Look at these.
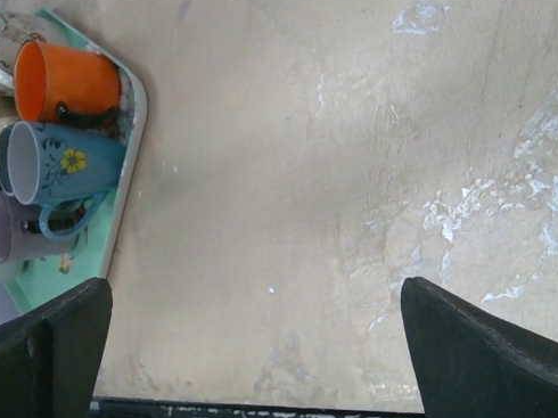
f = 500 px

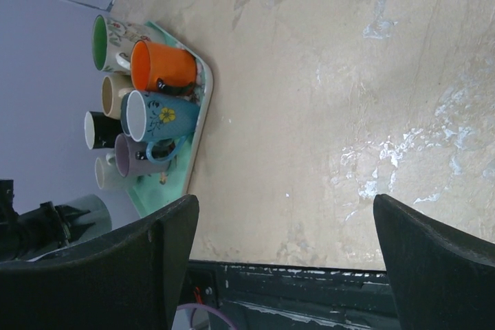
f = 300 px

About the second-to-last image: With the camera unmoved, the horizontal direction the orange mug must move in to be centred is right.
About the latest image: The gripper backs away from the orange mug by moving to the right.
